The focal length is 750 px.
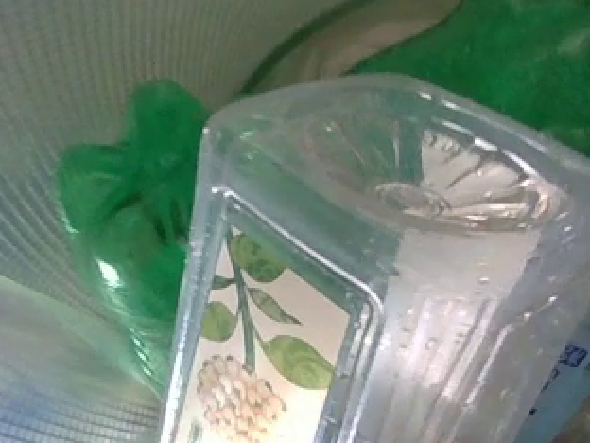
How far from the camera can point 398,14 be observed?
25.4cm

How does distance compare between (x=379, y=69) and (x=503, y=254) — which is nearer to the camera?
(x=503, y=254)

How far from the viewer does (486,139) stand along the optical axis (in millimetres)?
117

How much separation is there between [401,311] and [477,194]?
22mm

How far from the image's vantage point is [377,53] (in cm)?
23.3

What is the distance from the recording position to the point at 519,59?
0.662 feet

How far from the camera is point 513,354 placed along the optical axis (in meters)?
0.111

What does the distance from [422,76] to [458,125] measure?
0.340 feet

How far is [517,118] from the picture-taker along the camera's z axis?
0.673 feet

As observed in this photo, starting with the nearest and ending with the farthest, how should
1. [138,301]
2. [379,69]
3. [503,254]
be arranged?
[503,254], [138,301], [379,69]

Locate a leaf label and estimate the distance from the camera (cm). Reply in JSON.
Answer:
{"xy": [282, 411], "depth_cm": 11.5}

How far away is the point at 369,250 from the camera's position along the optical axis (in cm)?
10.4

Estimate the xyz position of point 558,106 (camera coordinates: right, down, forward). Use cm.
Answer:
(6.9, -3.0, 20.4)

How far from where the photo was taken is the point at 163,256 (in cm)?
16.4

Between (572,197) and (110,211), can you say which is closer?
(572,197)

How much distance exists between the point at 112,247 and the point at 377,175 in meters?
0.078

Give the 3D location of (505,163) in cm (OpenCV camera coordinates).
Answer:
(3.2, -0.9, 11.6)
